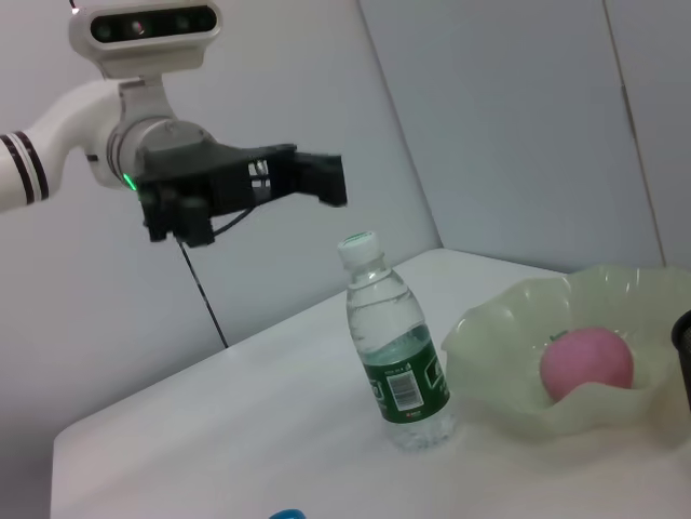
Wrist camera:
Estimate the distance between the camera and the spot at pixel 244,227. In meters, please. 0.915
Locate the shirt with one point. Not in frame.
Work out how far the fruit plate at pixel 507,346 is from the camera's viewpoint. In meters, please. 0.590
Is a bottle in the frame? Yes.
